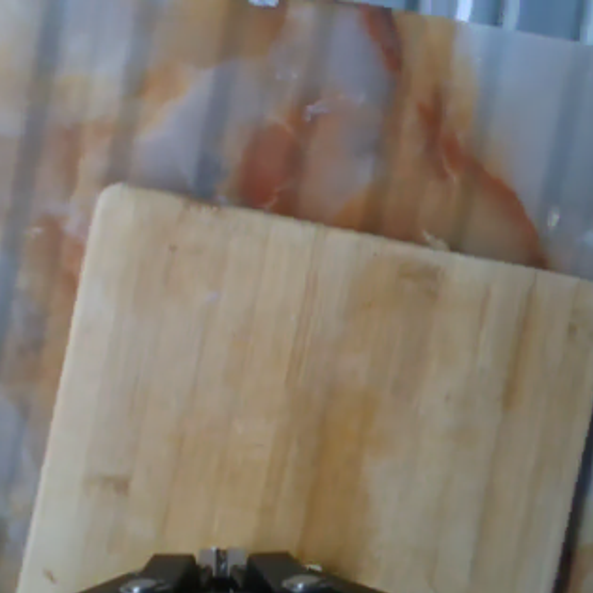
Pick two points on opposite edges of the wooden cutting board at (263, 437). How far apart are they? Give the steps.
True size ≈ 23.5 cm
Edge pixels: (58, 396), (571, 500)
Size in pixels = √((571 - 58)² + (500 - 396)²) = 523 px
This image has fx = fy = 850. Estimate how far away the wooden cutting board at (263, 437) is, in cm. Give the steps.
Depth = focal length · true size / size in pixels = 850 · 23.5 / 523 = 38.2 cm
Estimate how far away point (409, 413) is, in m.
0.38
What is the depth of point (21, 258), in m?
0.39
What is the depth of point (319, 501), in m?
0.38
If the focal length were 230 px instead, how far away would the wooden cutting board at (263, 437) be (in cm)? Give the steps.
Depth = focal length · true size / size in pixels = 230 · 23.5 / 523 = 10.3 cm
